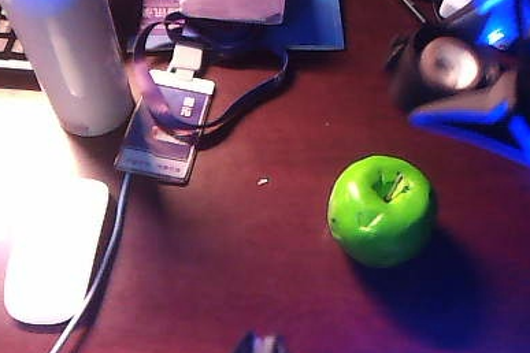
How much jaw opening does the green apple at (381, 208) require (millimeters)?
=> approx. 79 mm
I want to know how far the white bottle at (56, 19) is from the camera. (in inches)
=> approx. 16.6 in
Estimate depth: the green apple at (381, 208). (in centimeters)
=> approx. 44.0 cm
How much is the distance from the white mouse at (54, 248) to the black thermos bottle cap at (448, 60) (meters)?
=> approx. 0.318 m
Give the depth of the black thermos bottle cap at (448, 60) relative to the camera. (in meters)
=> approx. 0.392 m
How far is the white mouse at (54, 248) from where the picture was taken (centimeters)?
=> approx. 46.3 cm
